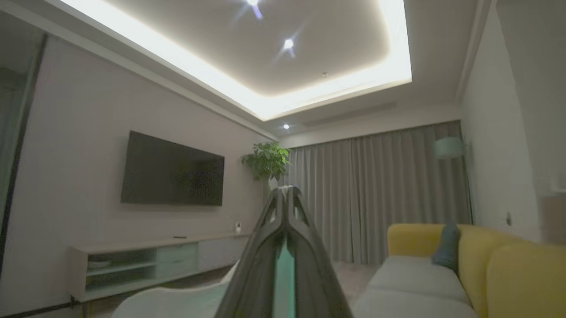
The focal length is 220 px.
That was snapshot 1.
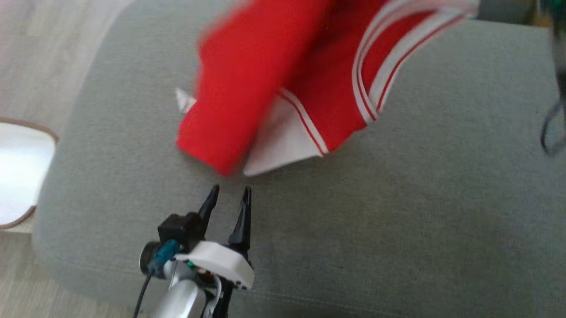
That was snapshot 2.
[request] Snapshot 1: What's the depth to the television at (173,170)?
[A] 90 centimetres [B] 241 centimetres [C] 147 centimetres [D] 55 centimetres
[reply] [B]
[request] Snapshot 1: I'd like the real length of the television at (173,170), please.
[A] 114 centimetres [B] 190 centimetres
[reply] [A]
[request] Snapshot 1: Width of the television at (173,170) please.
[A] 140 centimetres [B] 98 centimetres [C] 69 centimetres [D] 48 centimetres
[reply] [C]
